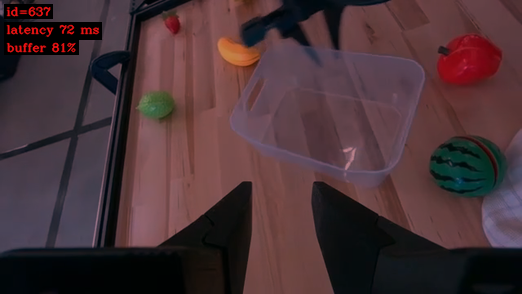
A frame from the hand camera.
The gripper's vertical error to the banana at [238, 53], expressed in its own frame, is 2.2in up.
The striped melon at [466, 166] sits 9.2in from the gripper's fingertips.
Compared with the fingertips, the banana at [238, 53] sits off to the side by 2.1in to the left.
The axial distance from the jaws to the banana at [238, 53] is 15.4in.
